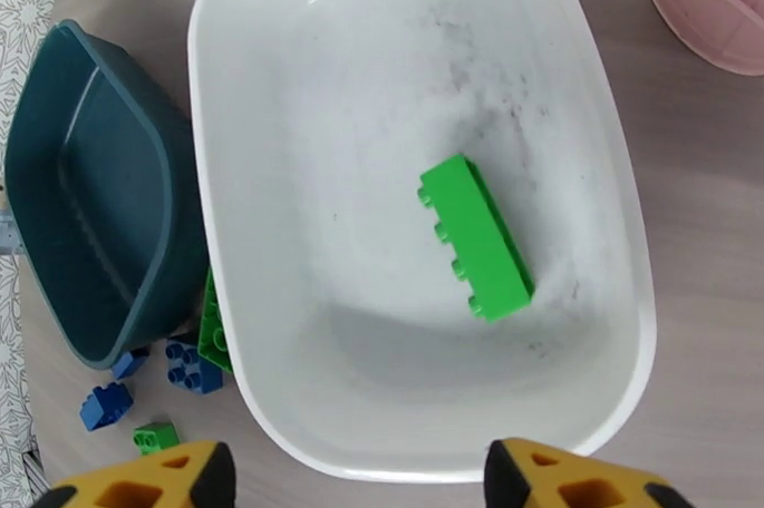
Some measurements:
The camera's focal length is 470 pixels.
Q1. What's the planar correction from the current tool axis to the shallow white plastic tub @ (x=380, y=33)? [cm] Answer in JSON. Use signs: + is left and up.
A1. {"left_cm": -0.4, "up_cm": 7.2}

Q2. Where is the small green brick @ (x=152, y=438) left-right relative to the gripper fingers, and how far? [cm] Answer in JSON. Use signs: + is left.
A2. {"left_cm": 15.9}

Q3. Quick one: is the green lego brick @ (x=471, y=224) leftward of the tool tip? Answer in JSON.
A3. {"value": false}

Q4. In the wrist camera, up or down from the end effector centerline, how far is the green lego brick @ (x=471, y=224)? [cm] Answer in JSON. Positive means up.
A4. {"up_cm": 0.9}

Q5. From the fingertips, how far forward (along the gripper axis) is the shallow white plastic tub @ (x=380, y=33)? [cm] Answer in JSON.
A5. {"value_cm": 18.1}

Q6. Work out how far the green lego brick @ (x=471, y=224) is from the camera's viewpoint. [cm] Answer in JSON.
A6. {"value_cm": 17.1}

Q7. Tell me how far the end effector's fingertips are from the big blue brick @ (x=108, y=403). [cm] Answer in JSON.
A7. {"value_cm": 30.9}

